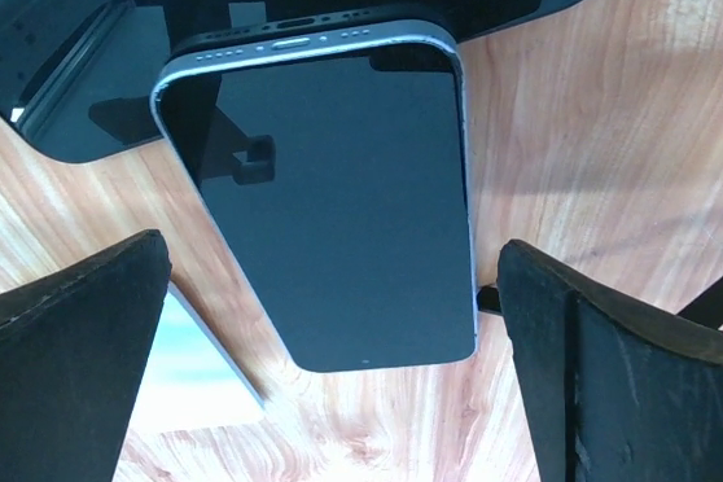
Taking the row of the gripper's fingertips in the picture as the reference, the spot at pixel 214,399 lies below it.
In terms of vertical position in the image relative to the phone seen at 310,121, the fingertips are further down.
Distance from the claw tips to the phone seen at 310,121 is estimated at 4 cm.
